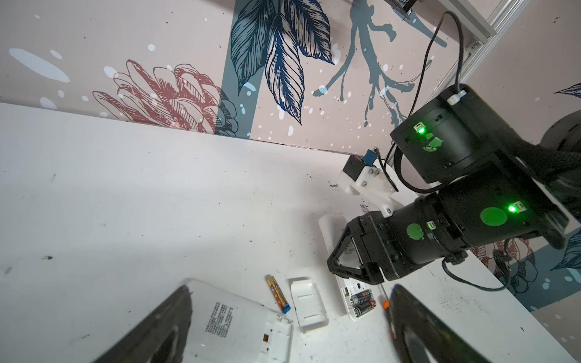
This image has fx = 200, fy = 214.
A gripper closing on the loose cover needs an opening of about 1.6 in.
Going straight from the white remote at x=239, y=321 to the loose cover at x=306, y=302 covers 3.7 in.
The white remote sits 8.3 in from the camera.
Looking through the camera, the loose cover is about 10.5 in away.
